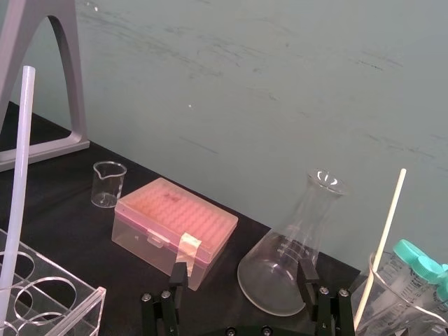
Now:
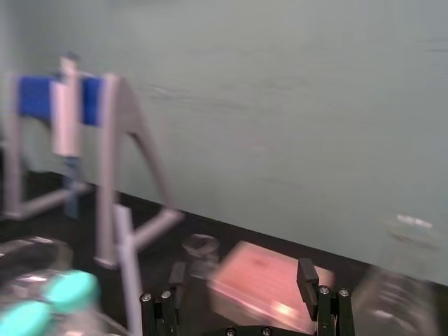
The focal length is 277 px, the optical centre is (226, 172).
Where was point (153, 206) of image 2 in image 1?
[54, 127]
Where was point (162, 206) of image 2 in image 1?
[66, 130]
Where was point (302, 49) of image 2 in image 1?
[257, 18]
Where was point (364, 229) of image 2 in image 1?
[263, 206]
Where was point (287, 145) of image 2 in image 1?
[216, 109]
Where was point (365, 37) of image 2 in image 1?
[314, 28]
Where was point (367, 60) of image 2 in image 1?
[310, 50]
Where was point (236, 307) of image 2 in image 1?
[139, 234]
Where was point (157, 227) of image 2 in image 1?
[57, 147]
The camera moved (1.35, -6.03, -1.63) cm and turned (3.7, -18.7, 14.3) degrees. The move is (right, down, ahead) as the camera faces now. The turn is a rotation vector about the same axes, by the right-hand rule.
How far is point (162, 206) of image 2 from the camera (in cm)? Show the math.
In image 1: (66, 130)
Lens distortion: small
Without the rotation = (66, 130) rotated by (-3.7, 18.7, -14.3) degrees = (168, 177)
Disparity in y = 177 − 206 = -29 px
Pixels from centre = 177 − 172 = 5 px
Depth = (focal length × move down − pixels from centre × move ahead) / disparity = (277 × (-6.03) − 5 × (-1.63)) / (-29) = (-1670.31 − (-8.15)) / (-29) = -1662.16 / (-29) = 57.3 cm
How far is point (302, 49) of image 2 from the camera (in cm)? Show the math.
In image 1: (257, 18)
Lens distortion: small
Without the rotation = (257, 18) rotated by (-3.7, 18.7, -14.3) degrees = (311, 16)
Disparity in y = 16 − 49 = -33 px
Pixels from centre = 16 − 172 = -156 px
Depth = (focal length × move down − pixels from centre × move ahead) / disparity = (277 × (-6.03) − (-156) × (-1.63)) / (-33) = (-1670.31 − 254.28) / (-33) = -1924.59 / (-33) = 58.3 cm
